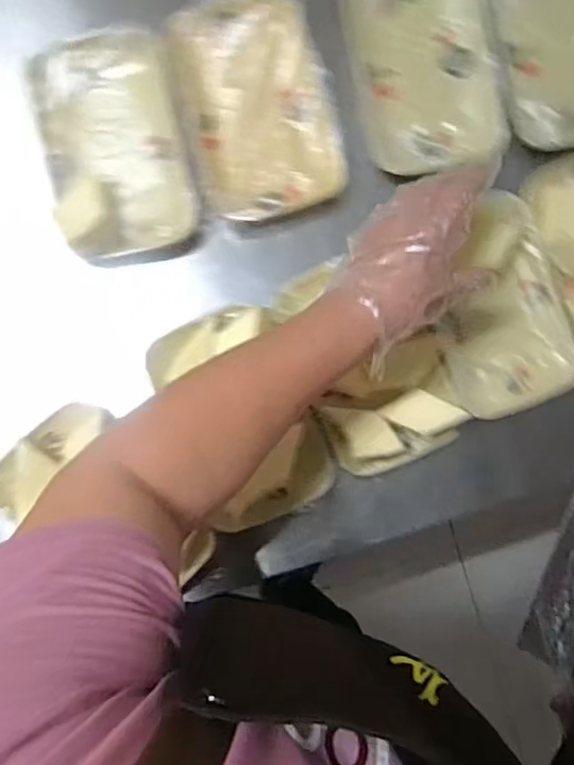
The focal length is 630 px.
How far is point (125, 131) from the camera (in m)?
0.533
